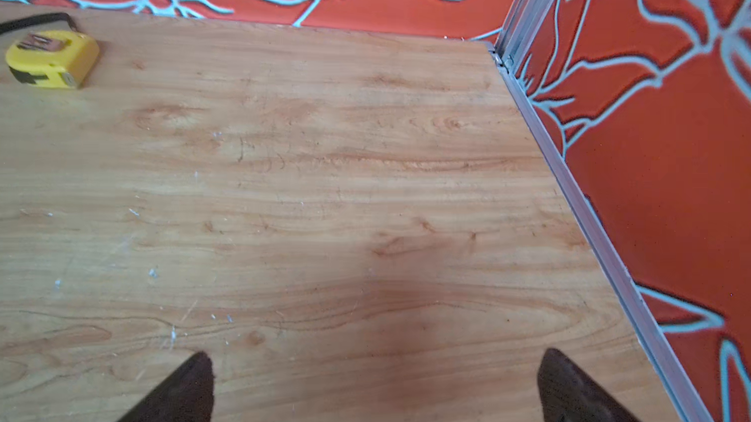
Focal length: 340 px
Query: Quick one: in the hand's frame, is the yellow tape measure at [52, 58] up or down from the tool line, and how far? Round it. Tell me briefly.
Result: Around 4cm up, I think.
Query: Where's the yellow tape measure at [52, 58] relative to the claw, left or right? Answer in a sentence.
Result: I'm going with left.
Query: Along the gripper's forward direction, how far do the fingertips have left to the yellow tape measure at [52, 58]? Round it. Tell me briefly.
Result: Around 23cm forward.
